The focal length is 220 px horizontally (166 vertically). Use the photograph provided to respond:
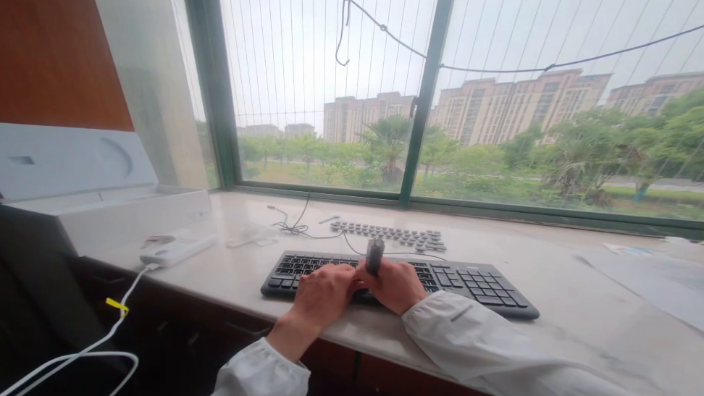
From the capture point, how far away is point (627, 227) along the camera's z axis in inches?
31.81

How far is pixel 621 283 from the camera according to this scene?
45.5cm

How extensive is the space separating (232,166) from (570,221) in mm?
1491

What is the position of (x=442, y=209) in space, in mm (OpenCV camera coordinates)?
(352, 66, 913)

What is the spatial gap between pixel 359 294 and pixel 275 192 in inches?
31.80

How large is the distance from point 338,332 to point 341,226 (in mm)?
440

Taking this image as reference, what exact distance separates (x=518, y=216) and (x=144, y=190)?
52.80 inches

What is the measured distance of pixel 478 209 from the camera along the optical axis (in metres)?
0.906

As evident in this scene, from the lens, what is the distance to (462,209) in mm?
908

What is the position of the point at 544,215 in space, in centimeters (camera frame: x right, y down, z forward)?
(68.1, 8.9, 85.3)

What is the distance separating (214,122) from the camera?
1.089 meters

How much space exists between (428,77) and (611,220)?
874 millimetres

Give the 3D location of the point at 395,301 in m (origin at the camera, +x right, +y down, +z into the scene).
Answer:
(0.059, 0.187, 0.296)

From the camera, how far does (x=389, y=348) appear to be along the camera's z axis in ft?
0.835

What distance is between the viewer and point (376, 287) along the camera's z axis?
12.18 inches

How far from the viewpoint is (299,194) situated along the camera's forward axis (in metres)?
0.995

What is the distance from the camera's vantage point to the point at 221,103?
105.3cm

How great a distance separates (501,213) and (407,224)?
1.344ft
